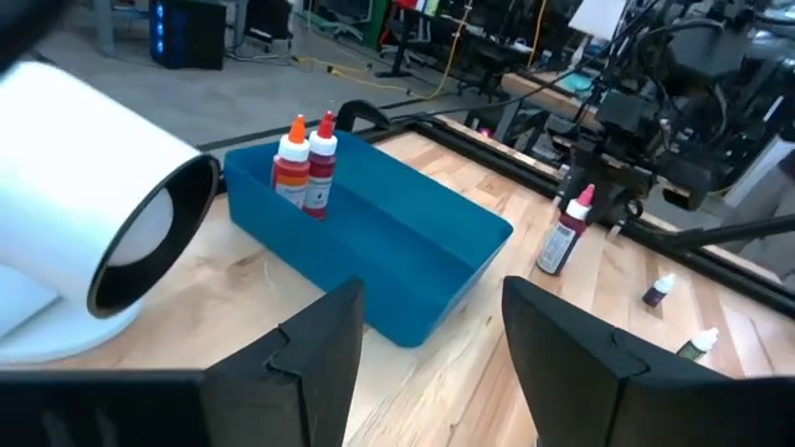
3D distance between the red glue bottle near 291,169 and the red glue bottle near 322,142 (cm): 4.4
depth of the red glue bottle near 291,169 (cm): 37.2
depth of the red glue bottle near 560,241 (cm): 48.8
